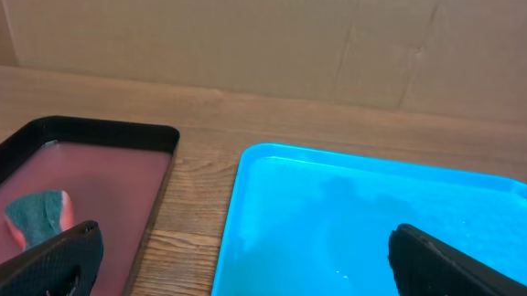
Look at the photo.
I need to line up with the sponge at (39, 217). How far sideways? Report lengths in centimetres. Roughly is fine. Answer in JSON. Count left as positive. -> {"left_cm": 18}
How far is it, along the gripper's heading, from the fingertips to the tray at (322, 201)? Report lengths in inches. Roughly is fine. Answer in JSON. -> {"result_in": 8}
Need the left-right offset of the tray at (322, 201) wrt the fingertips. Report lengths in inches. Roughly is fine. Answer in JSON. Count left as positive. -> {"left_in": -4}
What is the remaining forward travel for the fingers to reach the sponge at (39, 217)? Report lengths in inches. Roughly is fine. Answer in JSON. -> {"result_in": 5}
